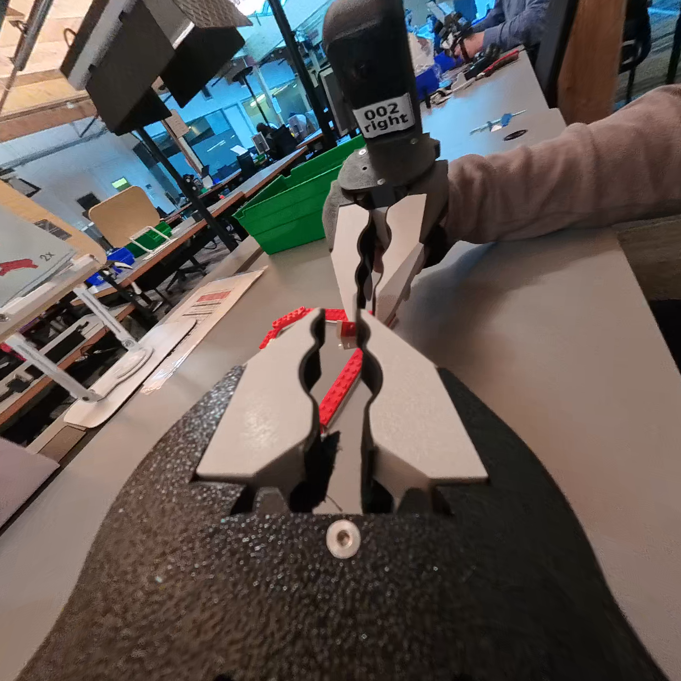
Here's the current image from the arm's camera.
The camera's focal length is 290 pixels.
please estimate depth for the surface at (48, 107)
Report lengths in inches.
Approximately 189.2 inches
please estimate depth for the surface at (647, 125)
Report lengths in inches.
Approximately 8.4 inches
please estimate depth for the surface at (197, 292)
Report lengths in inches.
Approximately 26.1 inches
